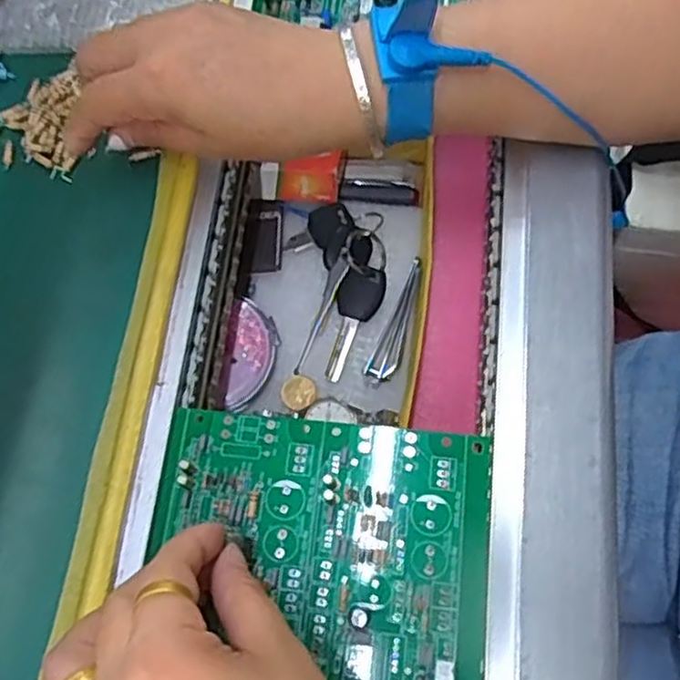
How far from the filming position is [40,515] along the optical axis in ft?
0.980

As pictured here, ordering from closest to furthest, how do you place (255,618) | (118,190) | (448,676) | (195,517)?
(255,618)
(448,676)
(195,517)
(118,190)

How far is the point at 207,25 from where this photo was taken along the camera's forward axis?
0.961ft

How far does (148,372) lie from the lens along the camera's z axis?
0.315m

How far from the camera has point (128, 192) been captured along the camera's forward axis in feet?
1.128

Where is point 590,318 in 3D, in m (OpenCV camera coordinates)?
(0.107, -0.009, 0.310)

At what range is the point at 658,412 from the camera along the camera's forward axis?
43.7cm

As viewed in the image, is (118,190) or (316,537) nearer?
(316,537)

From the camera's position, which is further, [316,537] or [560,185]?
[560,185]

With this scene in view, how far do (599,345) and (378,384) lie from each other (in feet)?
0.421

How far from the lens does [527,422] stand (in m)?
0.295

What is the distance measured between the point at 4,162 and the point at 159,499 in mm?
187

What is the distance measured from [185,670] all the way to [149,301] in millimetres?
170

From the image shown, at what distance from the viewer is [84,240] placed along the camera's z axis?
13.27 inches

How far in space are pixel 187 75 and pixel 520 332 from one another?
172 mm

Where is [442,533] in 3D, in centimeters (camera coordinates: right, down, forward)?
(4.1, 7.8, 29.4)

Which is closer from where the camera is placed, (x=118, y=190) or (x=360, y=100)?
(x=360, y=100)

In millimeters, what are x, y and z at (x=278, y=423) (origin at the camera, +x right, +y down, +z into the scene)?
(-27, 36, 314)

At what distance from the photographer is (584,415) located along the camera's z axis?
11.60 inches

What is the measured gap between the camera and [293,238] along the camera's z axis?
1.408 ft

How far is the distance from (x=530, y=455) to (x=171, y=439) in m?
0.150

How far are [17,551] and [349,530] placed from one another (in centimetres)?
13.4

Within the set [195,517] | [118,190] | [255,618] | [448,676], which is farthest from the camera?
[118,190]
